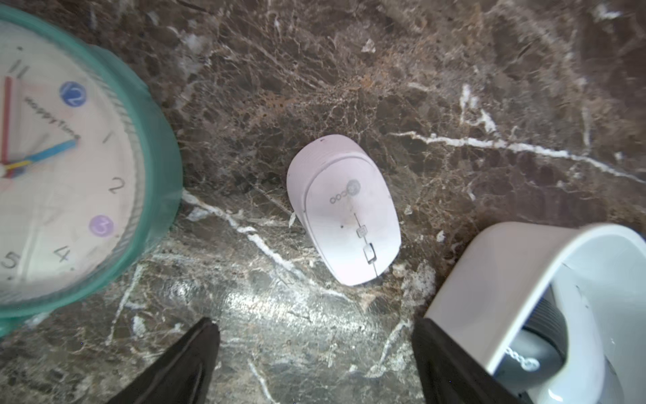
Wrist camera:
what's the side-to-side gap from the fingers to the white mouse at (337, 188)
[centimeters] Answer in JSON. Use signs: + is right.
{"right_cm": 1.3}

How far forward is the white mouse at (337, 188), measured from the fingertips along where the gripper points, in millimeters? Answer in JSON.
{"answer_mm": 58}

